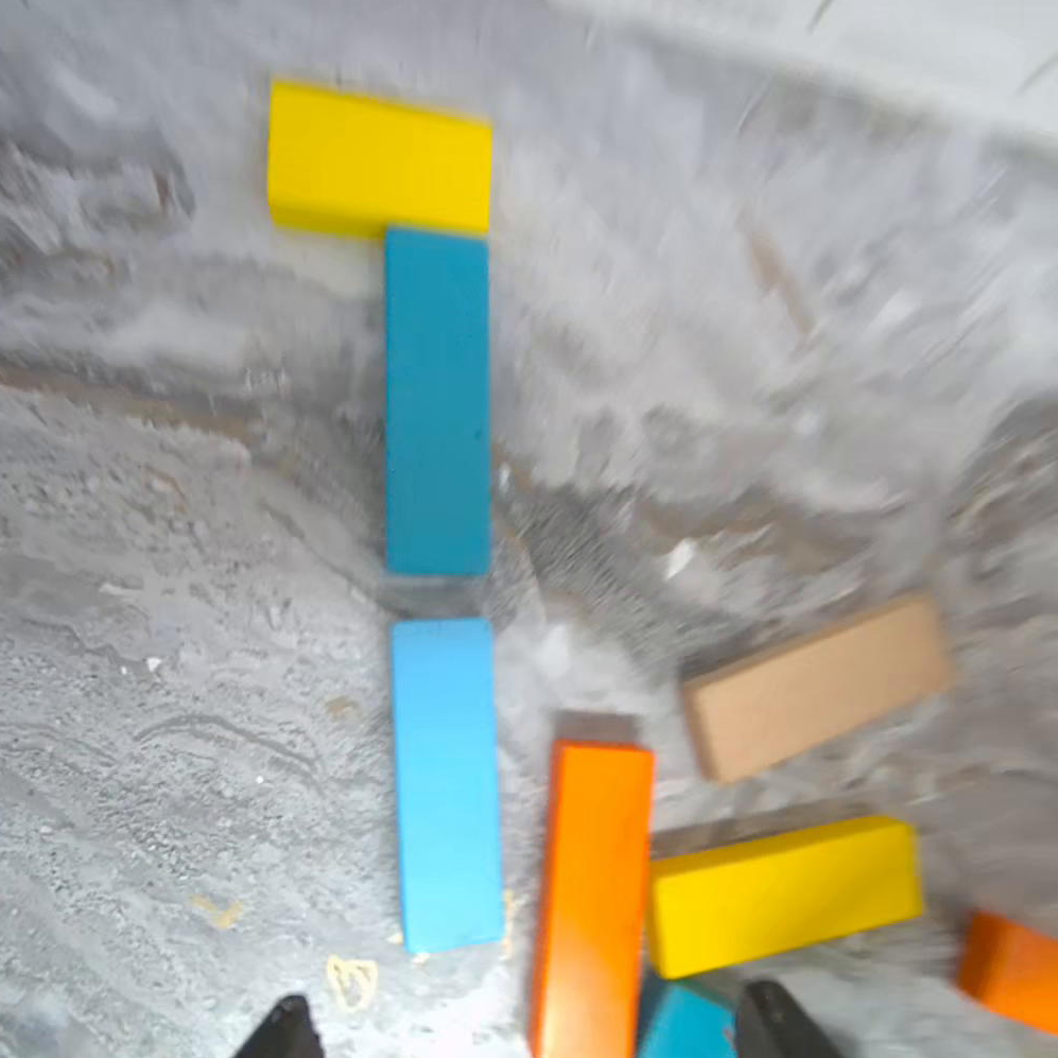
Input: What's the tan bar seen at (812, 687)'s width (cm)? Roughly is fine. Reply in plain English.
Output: From the image, the width of the tan bar seen at (812, 687) is estimated at 3 centimeters.
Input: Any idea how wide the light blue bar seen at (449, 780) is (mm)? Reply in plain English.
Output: In reality, the light blue bar seen at (449, 780) is 28 millimeters wide.
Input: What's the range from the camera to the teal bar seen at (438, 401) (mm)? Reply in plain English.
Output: Looking through the camera, the teal bar seen at (438, 401) is about 194 millimeters away.
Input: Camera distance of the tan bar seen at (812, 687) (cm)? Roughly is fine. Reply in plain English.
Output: From the viewpoint of this photo, the tan bar seen at (812, 687) is 22 centimeters away.
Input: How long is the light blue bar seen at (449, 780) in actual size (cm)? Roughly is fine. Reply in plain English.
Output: Judging from the image, the light blue bar seen at (449, 780) is about 9 centimeters long.
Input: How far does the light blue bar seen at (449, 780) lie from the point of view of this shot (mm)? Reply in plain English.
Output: The z-distance from the camera to the light blue bar seen at (449, 780) is 197 millimeters.
